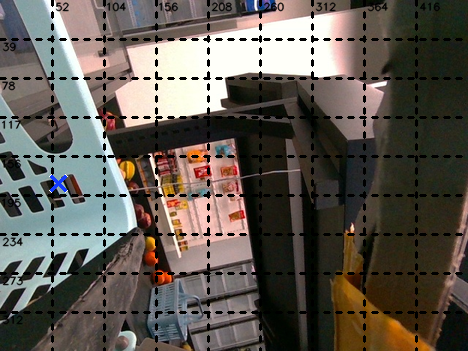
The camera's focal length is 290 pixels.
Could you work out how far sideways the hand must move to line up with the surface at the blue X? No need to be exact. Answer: 145 mm left.
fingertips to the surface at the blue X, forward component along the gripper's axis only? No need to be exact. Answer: Around 115 mm.
